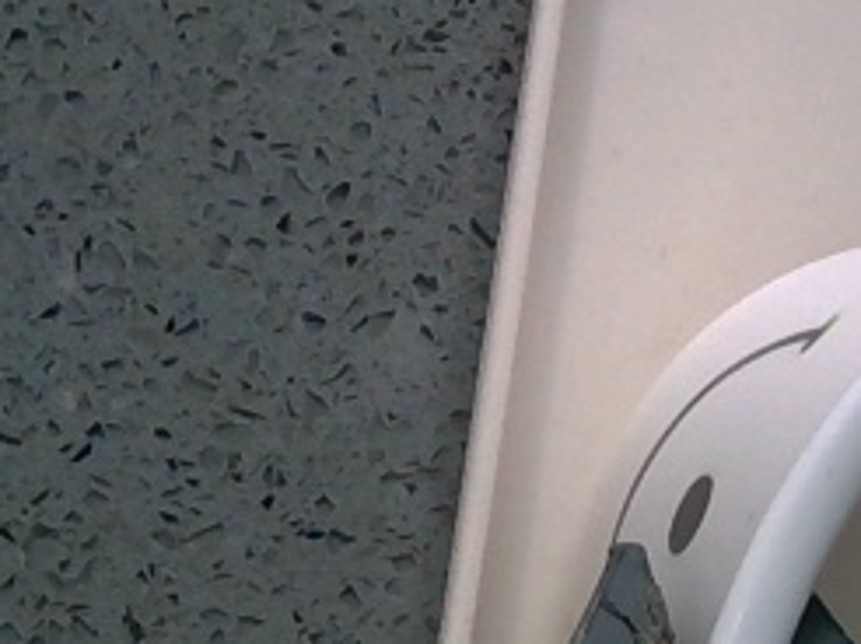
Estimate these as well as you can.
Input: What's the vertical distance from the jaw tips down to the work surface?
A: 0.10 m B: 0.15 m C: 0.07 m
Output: C
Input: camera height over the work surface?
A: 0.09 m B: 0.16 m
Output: B
